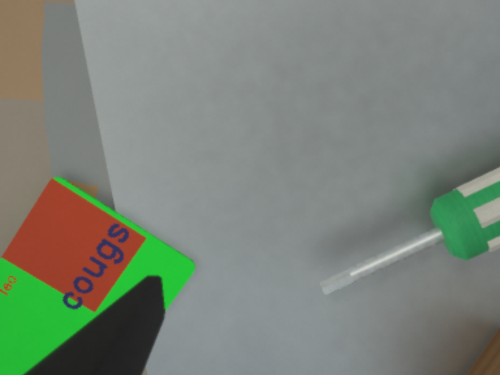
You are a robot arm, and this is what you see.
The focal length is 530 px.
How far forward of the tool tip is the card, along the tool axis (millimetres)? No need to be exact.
around 49 mm
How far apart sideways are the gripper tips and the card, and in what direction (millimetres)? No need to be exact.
left: 103 mm
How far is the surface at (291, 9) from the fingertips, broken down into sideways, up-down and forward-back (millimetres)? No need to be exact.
left: 23 mm, then up: 63 mm, then forward: 56 mm
